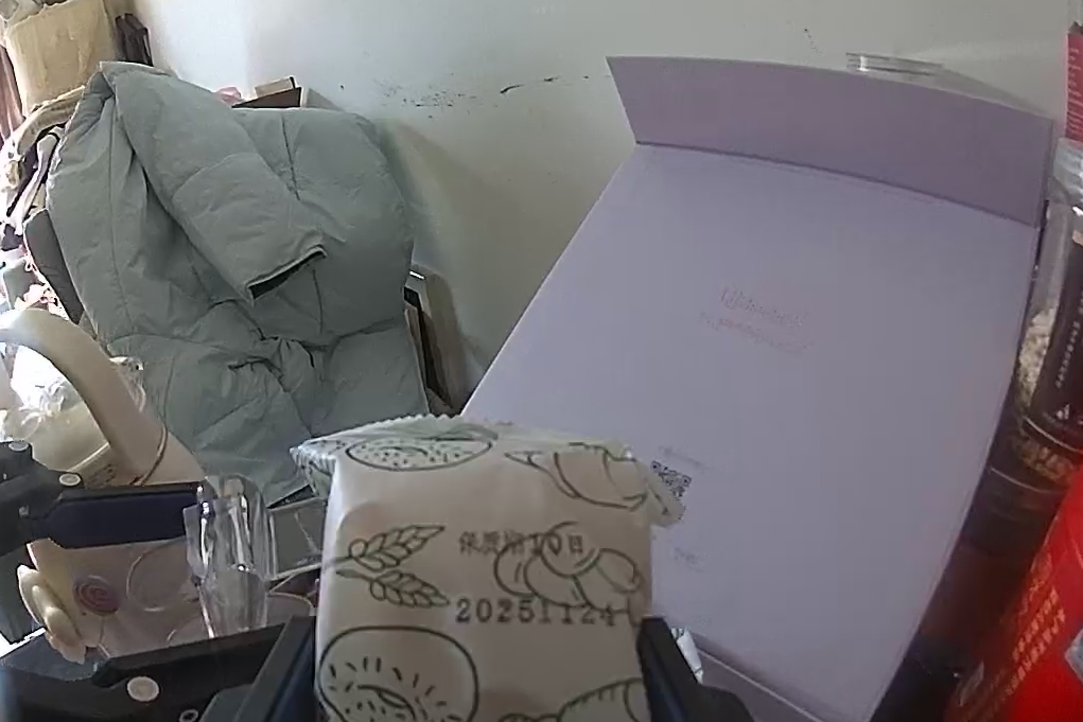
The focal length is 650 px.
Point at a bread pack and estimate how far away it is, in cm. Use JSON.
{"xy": [481, 638], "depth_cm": 9.8}
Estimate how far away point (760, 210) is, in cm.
27.3
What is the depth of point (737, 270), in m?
0.268
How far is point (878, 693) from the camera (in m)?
0.177
